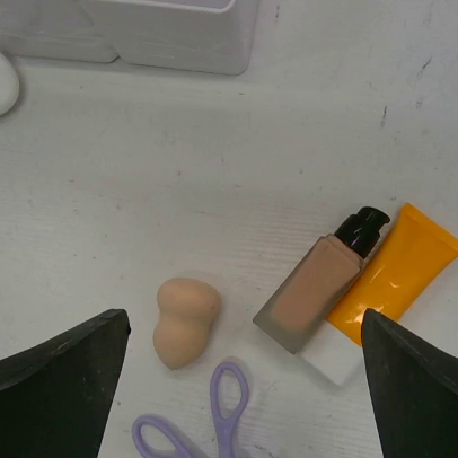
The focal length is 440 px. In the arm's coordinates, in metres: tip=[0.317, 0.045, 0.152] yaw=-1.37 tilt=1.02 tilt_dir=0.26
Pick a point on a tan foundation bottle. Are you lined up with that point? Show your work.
Tan foundation bottle: at (320, 280)
Spot straight below the gripper: (271, 326)
Gap right in the image: about 0.029 m
Gap up in the image: about 0.027 m
Image right, in the arm's axes = (cos(yaw), sin(yaw)) = (cos(-1.37), sin(-1.37)) = (0.199, -0.980)
Image up, in the arm's axes = (-sin(yaw), cos(yaw)) = (0.980, 0.199)
Move = gap right * image right + gap up * image up = 0.029 * (0.199, -0.980) + 0.027 * (0.980, 0.199) = (0.032, -0.023) m
Target = tip + move = (0.317, 0.045) + (0.032, -0.023) = (0.349, 0.022) m
Distance to move = sqrt(0.032^2 + (-0.023)^2) = 0.039 m
Lined up (within 0.02 m)? 0.039 >= 0.02, so no
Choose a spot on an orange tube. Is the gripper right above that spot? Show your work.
Orange tube: at (417, 248)
Spot straight below the gripper: (271, 326)
Gap right in the image: about 0.087 m
Gap up in the image: about 0.047 m
Image right, in the arm's axes = (cos(yaw), sin(yaw)) = (cos(-1.37), sin(-1.37)) = (0.199, -0.980)
Image up, in the arm's axes = (-sin(yaw), cos(yaw)) = (0.980, 0.199)
Move = gap right * image right + gap up * image up = 0.087 * (0.199, -0.980) + 0.047 * (0.980, 0.199) = (0.063, -0.076) m
Target = tip + move = (0.317, 0.045) + (0.063, -0.076) = (0.380, -0.031) m
Distance to move = sqrt(0.063^2 + (-0.076)^2) = 0.099 m
Lined up (within 0.02 m)? 0.099 >= 0.02, so no
